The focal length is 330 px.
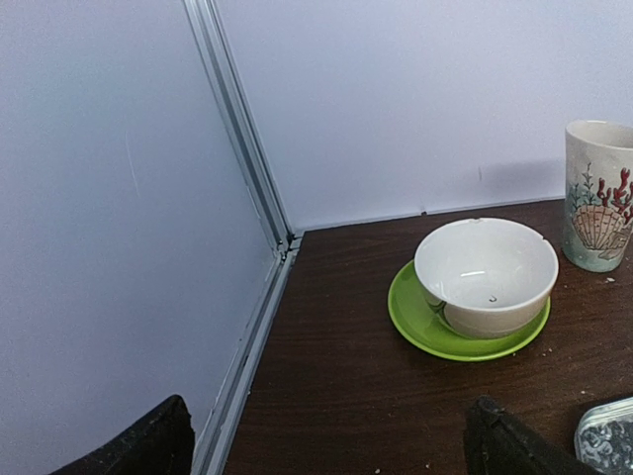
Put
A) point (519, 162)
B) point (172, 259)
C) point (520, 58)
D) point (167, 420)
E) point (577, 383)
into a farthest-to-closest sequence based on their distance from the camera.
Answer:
point (519, 162) > point (520, 58) > point (172, 259) > point (577, 383) > point (167, 420)

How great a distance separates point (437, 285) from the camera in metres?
0.276

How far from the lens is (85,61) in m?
0.191

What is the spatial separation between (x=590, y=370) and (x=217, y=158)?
1.472 ft

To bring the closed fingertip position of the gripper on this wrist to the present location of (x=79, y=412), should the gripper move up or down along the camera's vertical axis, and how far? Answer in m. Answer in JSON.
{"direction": "down", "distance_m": 0.056}

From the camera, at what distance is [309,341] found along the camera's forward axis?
1.017 ft

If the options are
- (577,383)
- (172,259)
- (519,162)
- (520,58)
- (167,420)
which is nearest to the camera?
(167,420)

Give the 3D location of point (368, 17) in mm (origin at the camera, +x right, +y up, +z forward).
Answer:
(55, 289, 348)

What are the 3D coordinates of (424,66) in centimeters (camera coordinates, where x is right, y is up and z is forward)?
(12.8, 23.1, 37.1)

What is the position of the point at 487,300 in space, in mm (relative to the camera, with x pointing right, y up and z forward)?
(145, -48, 272)

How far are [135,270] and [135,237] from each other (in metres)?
0.028

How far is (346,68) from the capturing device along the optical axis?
390 millimetres

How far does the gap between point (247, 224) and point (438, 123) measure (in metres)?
0.296

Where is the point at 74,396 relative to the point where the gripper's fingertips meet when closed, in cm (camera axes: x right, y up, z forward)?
(-16.5, -4.4, 6.7)

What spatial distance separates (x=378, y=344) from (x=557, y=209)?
1.060 feet

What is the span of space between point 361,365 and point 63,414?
0.762 ft

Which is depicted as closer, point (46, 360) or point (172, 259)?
point (46, 360)

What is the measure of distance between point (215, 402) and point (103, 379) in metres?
0.131

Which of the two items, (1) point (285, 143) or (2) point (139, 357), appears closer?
(2) point (139, 357)

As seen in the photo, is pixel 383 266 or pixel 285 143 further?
pixel 285 143

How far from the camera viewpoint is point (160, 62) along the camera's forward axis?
0.287 m

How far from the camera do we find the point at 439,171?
445 mm

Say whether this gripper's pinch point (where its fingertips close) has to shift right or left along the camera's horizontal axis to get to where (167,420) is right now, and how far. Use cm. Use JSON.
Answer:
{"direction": "left", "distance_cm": 4.6}

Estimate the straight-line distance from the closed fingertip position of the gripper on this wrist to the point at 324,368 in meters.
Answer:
0.193

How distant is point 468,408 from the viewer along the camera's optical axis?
0.686ft

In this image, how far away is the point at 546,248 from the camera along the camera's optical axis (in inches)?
8.96

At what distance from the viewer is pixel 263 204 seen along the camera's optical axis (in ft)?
1.608
